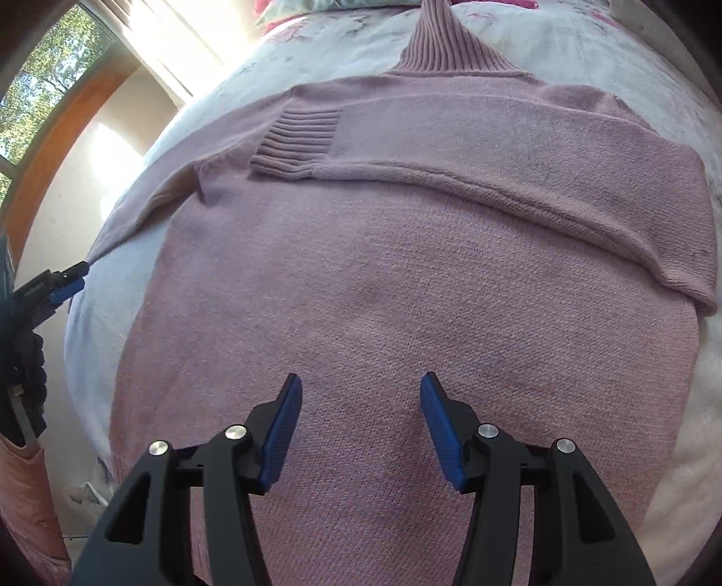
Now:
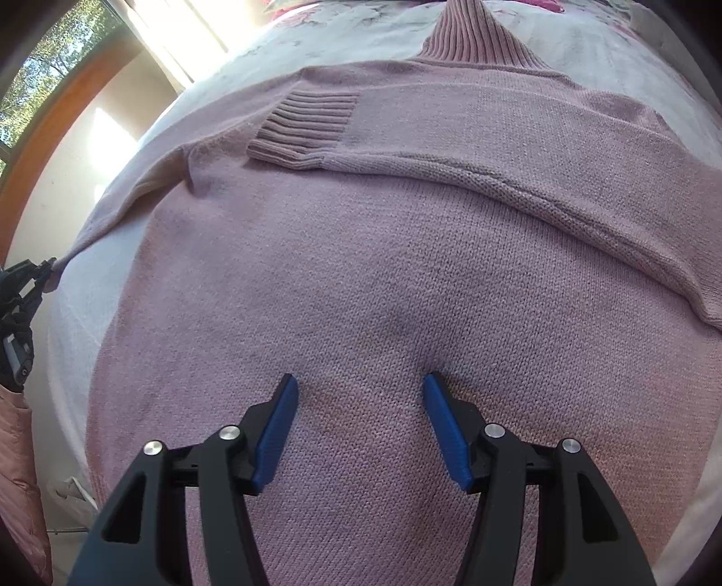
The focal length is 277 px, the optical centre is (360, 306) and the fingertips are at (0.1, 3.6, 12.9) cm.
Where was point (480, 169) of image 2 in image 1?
[435, 169]
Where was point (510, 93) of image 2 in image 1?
[471, 98]
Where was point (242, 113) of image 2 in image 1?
[242, 130]
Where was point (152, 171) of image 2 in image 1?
[166, 184]
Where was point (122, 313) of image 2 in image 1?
[147, 305]
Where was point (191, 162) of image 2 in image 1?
[201, 176]
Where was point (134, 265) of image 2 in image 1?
[156, 265]
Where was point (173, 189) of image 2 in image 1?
[187, 200]
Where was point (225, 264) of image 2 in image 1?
[236, 259]
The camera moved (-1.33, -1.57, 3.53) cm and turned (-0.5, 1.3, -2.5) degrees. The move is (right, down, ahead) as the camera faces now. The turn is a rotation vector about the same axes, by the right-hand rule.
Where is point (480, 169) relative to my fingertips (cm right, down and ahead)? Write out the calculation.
In image 1: (435, 169)
Lens distortion: too large to triangulate
Depth by eye ≈ 12.1 cm
Right of the camera ≈ 6.2 cm
Down from the camera ≈ -7.1 cm
From the fingertips = (right, down, depth) - fingertips = (6.2, -7.1, 12.1) - (0.1, 3.6, 12.9) = (6.1, -10.7, -0.8) cm
Is that point where the fingertips would close? no
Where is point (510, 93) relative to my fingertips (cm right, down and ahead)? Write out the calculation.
In image 1: (471, 98)
Lens distortion: too large to triangulate
Depth by eye ≈ 13.7 cm
Right of the camera ≈ 11.1 cm
Down from the camera ≈ -15.9 cm
From the fingertips = (right, down, depth) - fingertips = (11.1, -15.9, 13.7) - (0.1, 3.6, 12.9) = (11.0, -19.5, 0.8) cm
Is that point where the fingertips would close? no
